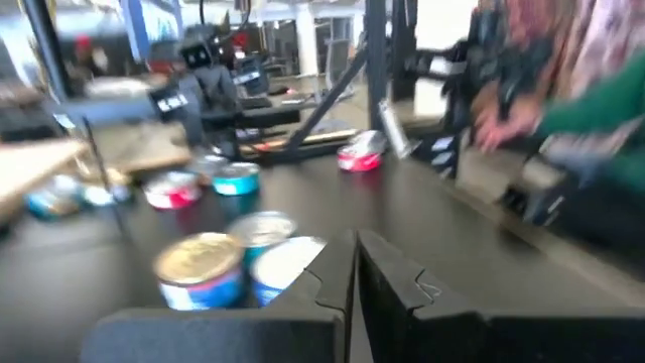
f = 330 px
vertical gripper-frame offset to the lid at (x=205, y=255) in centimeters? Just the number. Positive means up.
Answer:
-13.1
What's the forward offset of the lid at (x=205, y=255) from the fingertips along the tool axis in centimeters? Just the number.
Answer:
19.9
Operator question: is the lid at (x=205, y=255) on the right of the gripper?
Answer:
nope
